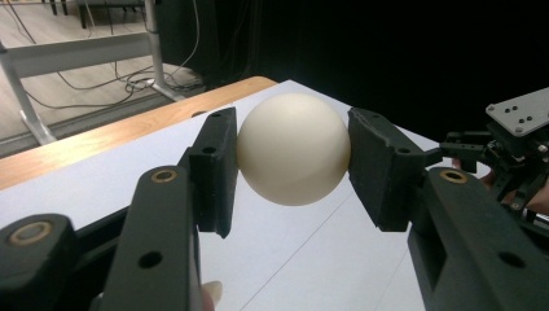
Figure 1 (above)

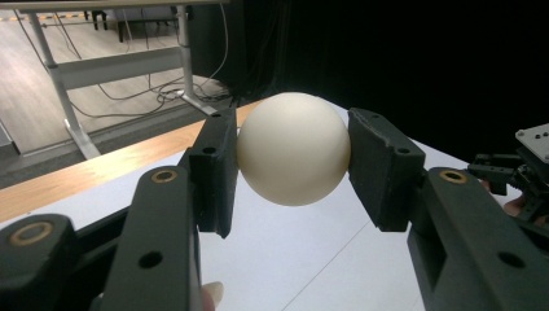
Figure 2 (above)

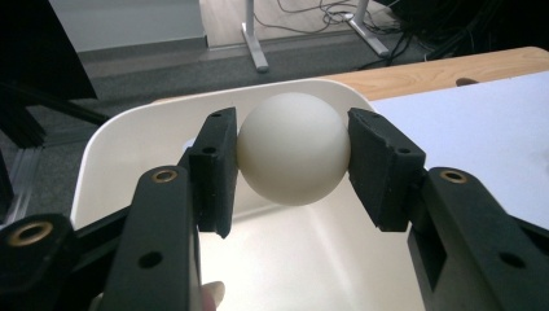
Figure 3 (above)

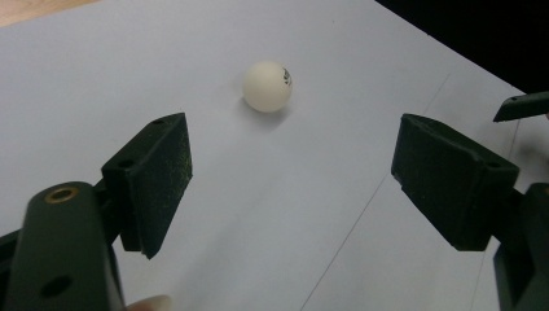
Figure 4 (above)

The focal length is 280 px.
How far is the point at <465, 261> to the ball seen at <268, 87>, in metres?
0.195 metres.
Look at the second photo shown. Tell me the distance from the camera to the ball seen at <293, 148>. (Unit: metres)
0.103 metres.
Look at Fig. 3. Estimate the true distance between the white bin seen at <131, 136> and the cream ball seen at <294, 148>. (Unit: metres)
0.134 metres.
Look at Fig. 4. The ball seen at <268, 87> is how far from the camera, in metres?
0.207 metres.
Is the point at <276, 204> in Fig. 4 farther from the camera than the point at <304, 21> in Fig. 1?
Nope.
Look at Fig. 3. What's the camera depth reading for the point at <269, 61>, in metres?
1.698 metres.
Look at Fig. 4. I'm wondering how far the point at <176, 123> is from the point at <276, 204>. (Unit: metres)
0.112 metres.
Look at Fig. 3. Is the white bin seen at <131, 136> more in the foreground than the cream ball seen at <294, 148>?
Nope.
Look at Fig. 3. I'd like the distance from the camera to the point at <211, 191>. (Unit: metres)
0.084 metres.
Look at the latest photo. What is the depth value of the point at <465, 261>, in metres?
0.207 metres.
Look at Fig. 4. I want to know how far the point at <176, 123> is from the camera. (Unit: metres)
0.095 metres.
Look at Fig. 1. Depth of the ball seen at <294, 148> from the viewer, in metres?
0.103 metres.
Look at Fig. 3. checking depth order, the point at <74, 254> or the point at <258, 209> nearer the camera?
The point at <74, 254>.
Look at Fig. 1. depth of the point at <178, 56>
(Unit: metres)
2.089 metres.
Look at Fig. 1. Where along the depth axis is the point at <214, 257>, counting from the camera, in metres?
0.287 metres.
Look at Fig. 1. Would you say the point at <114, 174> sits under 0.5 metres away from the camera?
Yep.
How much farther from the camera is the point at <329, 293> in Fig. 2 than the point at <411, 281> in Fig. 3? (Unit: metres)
0.109 metres.
